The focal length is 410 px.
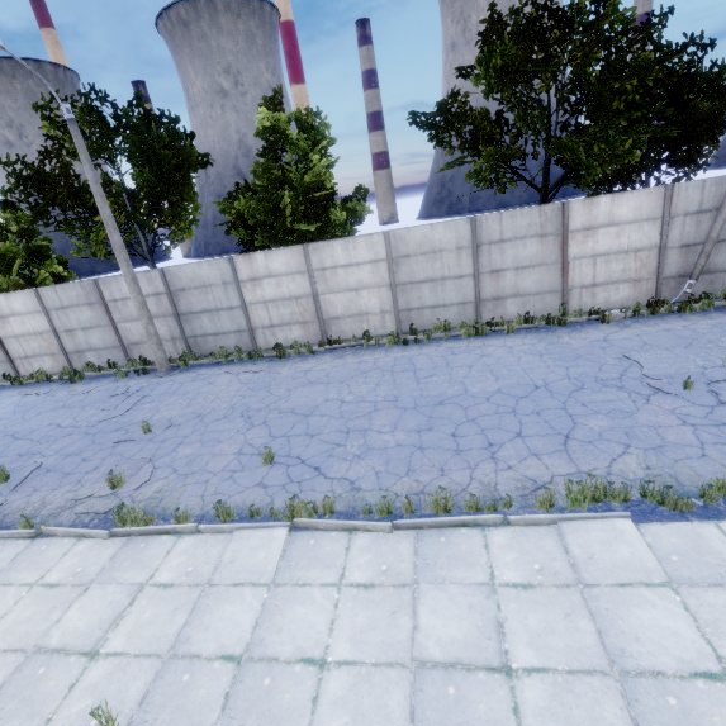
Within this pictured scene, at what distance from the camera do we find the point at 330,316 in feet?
50.6

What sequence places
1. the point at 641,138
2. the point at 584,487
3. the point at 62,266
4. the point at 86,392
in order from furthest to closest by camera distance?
the point at 62,266 → the point at 641,138 → the point at 86,392 → the point at 584,487

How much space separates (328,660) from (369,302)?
11940mm

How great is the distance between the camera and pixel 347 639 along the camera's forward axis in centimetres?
468

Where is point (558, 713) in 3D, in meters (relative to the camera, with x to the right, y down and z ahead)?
(1.82, 3.29, 3.69)

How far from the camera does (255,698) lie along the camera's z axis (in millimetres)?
4232

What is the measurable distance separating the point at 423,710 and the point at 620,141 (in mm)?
17830

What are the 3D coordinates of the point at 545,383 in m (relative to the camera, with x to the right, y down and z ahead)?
(4.43, 0.51, 9.84)

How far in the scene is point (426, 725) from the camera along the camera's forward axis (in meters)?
3.77

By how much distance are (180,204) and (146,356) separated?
7.95m

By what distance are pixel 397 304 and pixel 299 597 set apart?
36.4ft

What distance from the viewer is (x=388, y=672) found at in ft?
14.0

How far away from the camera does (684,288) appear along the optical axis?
13.0m

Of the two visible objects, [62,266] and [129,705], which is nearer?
[129,705]

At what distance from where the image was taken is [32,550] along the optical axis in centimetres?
711

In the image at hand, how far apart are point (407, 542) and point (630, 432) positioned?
189 inches

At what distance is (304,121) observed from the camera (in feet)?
51.0

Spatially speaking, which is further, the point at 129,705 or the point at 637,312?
the point at 637,312

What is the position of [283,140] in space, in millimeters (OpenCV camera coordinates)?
(-2883, -8016, 14876)

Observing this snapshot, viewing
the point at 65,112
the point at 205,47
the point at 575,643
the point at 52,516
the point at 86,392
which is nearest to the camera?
the point at 575,643

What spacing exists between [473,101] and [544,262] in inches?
3061

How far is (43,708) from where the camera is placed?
449cm
